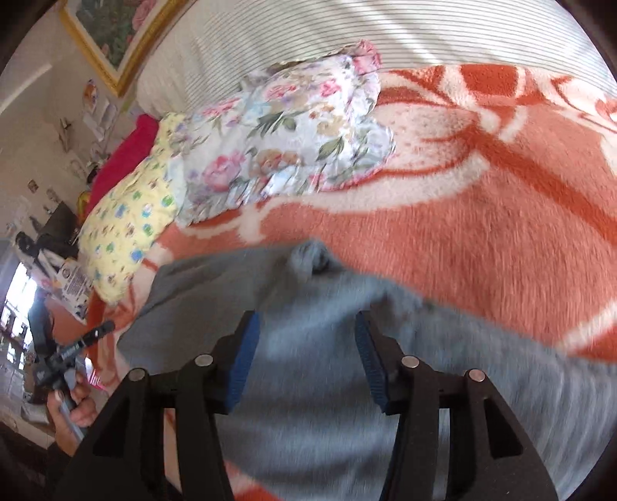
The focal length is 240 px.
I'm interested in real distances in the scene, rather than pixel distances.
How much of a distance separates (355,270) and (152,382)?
0.19m

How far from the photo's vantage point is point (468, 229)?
178 millimetres

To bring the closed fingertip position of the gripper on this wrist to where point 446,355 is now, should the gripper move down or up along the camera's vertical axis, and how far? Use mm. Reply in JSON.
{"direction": "down", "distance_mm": 27}

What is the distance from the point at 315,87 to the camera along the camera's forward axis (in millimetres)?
302

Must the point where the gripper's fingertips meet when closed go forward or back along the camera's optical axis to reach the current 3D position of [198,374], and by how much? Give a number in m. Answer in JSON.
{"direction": "back", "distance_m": 0.061}

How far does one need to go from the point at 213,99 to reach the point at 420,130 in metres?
0.46

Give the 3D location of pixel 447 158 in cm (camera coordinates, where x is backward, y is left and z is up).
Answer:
(-23.4, -17.3, 11.8)

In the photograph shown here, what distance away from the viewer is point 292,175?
13.32 inches

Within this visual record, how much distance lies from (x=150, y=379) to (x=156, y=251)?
1.541 ft

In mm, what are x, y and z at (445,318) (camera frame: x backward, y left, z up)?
(-140, -96, -44)

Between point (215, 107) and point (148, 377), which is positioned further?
point (215, 107)

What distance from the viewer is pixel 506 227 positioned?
153 mm

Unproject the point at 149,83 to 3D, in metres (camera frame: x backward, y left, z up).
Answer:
(-0.427, 0.447, 0.491)

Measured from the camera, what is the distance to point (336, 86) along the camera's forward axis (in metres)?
0.30

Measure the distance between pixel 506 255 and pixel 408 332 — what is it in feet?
0.36

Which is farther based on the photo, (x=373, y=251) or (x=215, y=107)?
(x=215, y=107)

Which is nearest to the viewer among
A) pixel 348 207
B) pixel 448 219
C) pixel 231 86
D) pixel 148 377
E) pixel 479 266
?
pixel 148 377

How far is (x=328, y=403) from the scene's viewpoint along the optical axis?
0.15 metres

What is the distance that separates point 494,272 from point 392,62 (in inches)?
14.77

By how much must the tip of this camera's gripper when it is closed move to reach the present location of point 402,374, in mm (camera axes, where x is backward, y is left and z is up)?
(58, -33, -6)

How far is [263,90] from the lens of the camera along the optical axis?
1.131 ft

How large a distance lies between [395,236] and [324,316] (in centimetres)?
10.6

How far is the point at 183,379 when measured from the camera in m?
0.07

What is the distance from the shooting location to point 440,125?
262mm

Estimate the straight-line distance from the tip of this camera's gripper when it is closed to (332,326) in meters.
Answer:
0.06

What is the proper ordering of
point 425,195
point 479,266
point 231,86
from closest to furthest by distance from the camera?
1. point 479,266
2. point 425,195
3. point 231,86

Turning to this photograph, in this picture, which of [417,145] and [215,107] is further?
[215,107]
